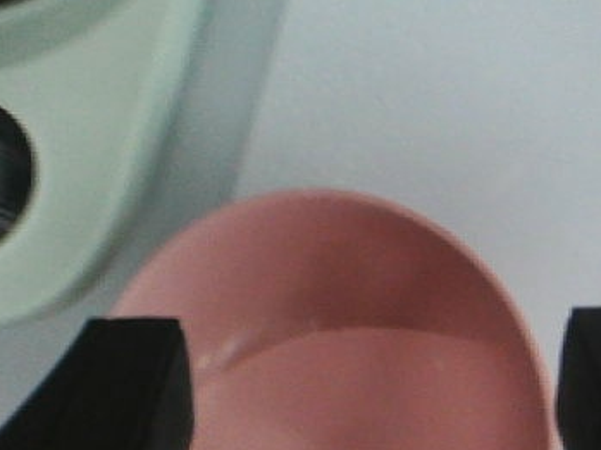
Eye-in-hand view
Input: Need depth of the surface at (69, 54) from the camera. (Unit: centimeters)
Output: 26.7 cm
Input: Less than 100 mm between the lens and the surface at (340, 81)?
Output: no
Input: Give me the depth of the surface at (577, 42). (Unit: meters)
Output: 0.317 m
